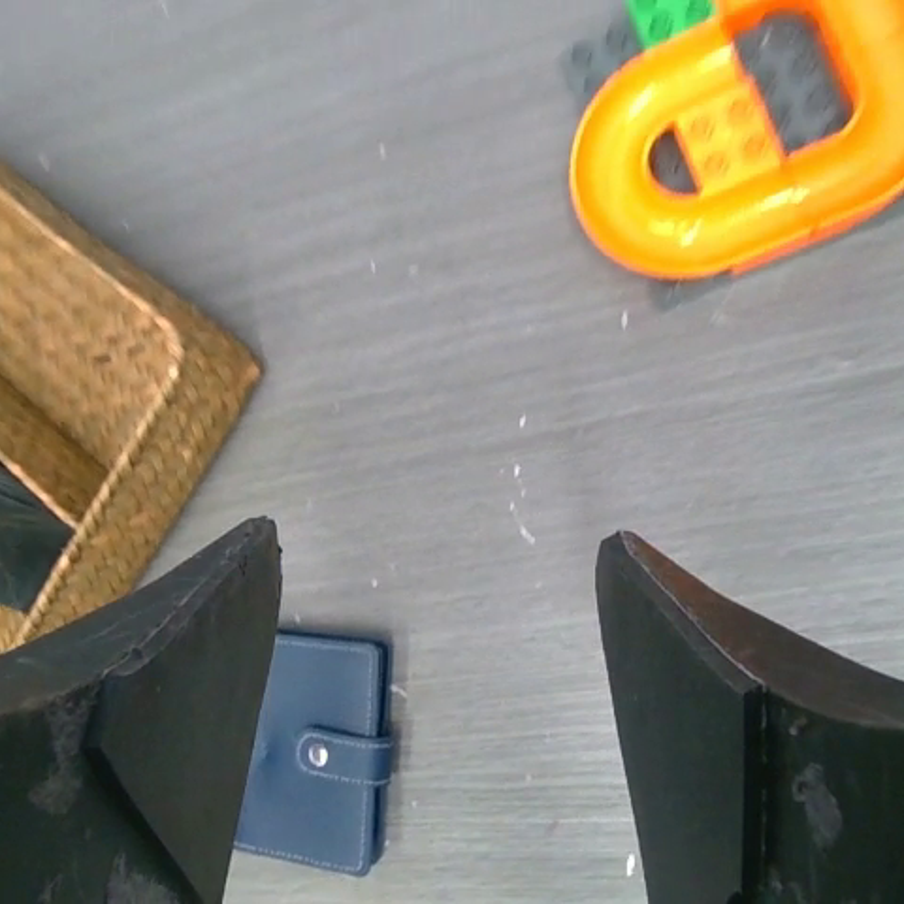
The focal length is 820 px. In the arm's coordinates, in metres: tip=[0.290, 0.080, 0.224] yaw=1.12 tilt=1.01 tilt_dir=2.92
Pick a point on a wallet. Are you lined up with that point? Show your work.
Wallet: pixel (322, 744)
Where the gripper would land if lowered straight down: (617, 537)
Error right in the image ~ -0.132 m
Error up in the image ~ -0.096 m
Image right, in the arm's axes = (cos(yaw), sin(yaw)) = (cos(1.12), sin(1.12)) = (0.436, 0.900)
Image up, in the arm's axes = (-sin(yaw), cos(yaw)) = (-0.900, 0.436)
Move = error right * image right + error up * image up = -0.132 * (0.436, 0.900) + (-0.096) * (-0.900, 0.436) = (0.029, -0.161) m
New position = tip + move = (0.290, 0.080) + (0.029, -0.161) = (0.319, -0.081) m
Distance to move = sqrt(0.029**2 + (-0.161)**2) = 0.164 m
Lined up (within 0.02 m)? 0.164 >= 0.02, so no
